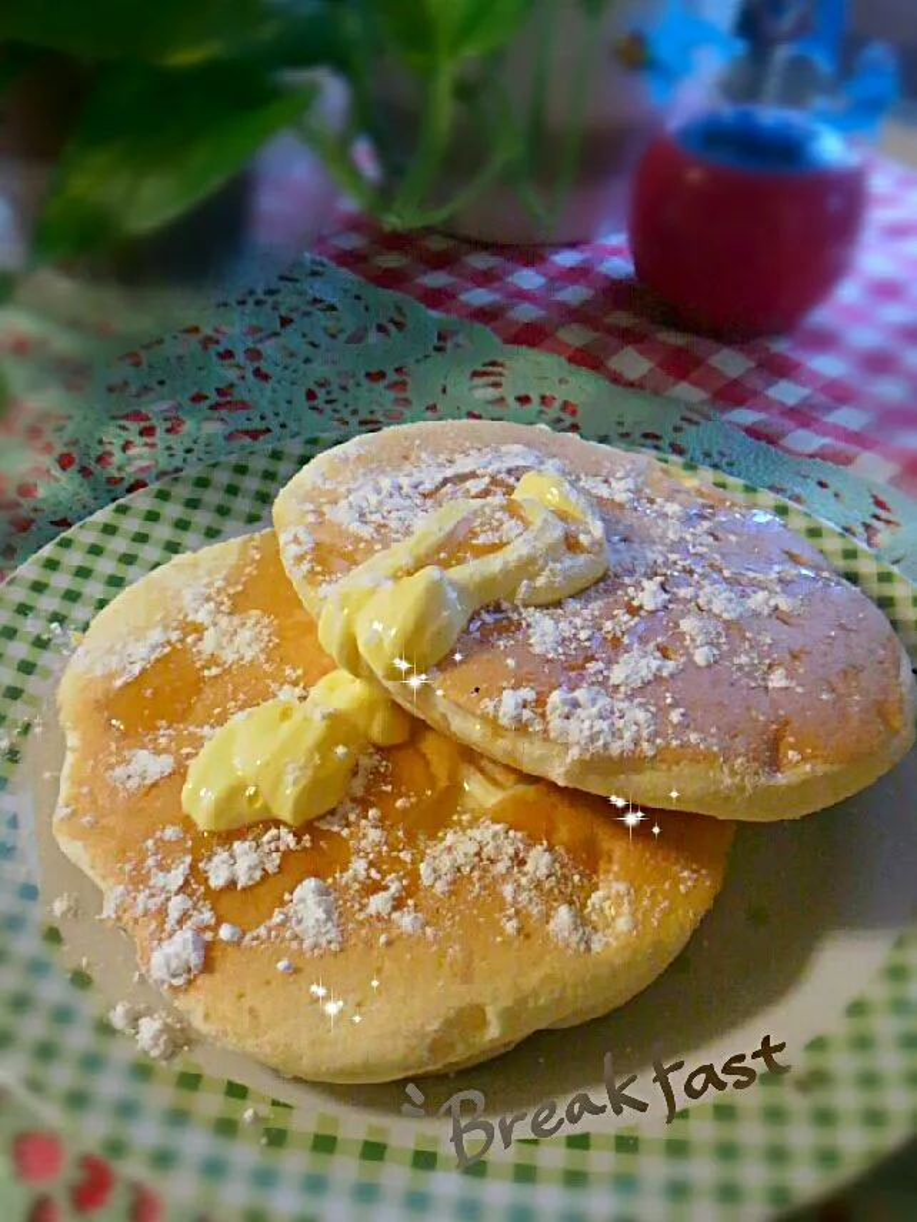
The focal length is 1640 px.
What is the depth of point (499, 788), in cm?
30.0
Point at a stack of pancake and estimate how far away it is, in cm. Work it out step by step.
Location: (490, 757)
Endpoints: (90, 871), (883, 621)
Size in pixels = √((883 − 90)² + (871 − 621)²) = 831 px
Physical size ≈ 14.8 cm
Depth = focal length × physical size / size in pixels = 1640 × 14.8 / 831 = 29.2 cm
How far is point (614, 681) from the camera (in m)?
0.288
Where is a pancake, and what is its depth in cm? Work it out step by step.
Location: (357, 881)
Endpoints: (60, 710), (632, 995)
Size in pixels = √((632 − 60)² + (995 − 710)²) = 639 px
Physical size ≈ 11.2 cm
Depth = focal length × physical size / size in pixels = 1640 × 11.2 / 639 = 28.7 cm
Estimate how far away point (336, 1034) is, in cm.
26.6
